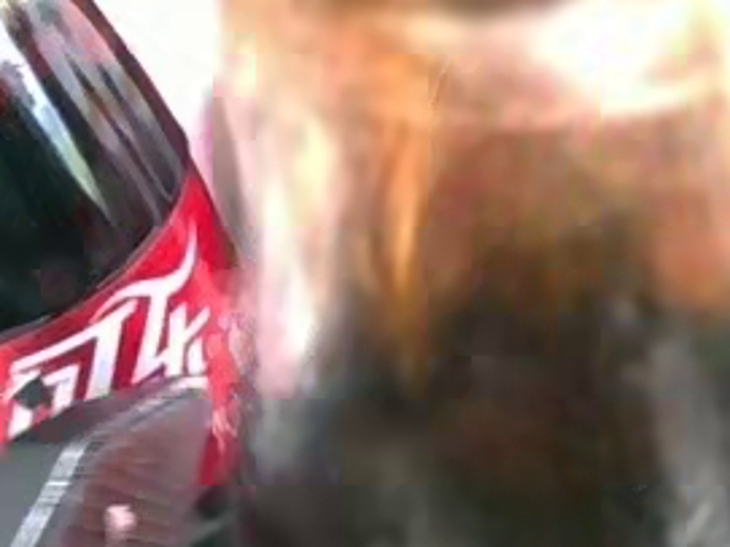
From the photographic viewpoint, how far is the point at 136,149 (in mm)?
115

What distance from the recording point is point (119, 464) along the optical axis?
0.076m

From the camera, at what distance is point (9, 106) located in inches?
4.11

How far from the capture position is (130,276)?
0.379ft

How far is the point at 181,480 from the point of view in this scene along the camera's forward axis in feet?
0.284

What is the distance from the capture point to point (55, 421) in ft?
0.264

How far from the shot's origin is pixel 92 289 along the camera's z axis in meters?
0.113

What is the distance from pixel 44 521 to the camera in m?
0.066
